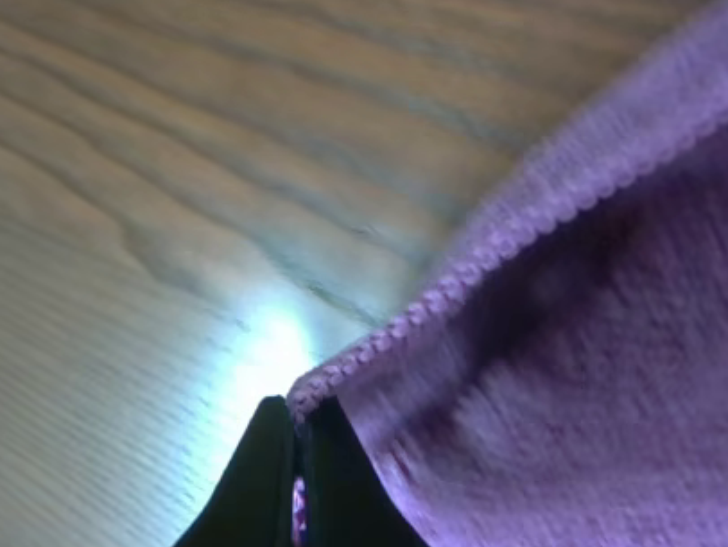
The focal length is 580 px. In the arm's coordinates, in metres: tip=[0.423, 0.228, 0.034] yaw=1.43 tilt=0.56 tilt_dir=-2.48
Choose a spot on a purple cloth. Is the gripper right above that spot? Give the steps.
Purple cloth: at (603, 399)
Where the gripper would land: (358, 376)
Gap right in the image: about 0.048 m
Gap up in the image: about 0.001 m
Image right, in the arm's axes = (cos(yaw), sin(yaw)) = (cos(1.43), sin(1.43)) = (0.140, 0.990)
Image up, in the arm's axes = (-sin(yaw), cos(yaw)) = (-0.990, 0.140)
Move = gap right * image right + gap up * image up = 0.048 * (0.140, 0.990) + 0.001 * (-0.990, 0.140) = (0.006, 0.048) m
Target = tip + move = (0.423, 0.228) + (0.006, 0.048) = (0.429, 0.276) m
Distance to move = sqrt(0.006^2 + 0.048^2) = 0.048 m
Lined up (within 0.02 m)? 0.048 >= 0.02, so no
